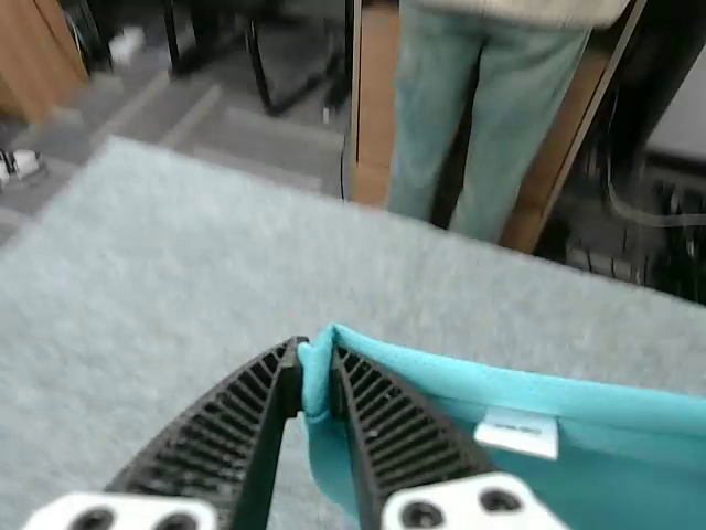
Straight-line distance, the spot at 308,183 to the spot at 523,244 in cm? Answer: That's roughly 74.9 cm.
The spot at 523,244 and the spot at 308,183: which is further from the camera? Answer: The spot at 308,183 sits farther back.
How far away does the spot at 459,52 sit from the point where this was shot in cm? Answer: Close to 94.1 cm.
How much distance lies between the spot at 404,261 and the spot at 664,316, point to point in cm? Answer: Estimated: 25.2 cm.
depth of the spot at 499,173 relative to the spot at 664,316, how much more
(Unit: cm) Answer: About 59.8 cm.
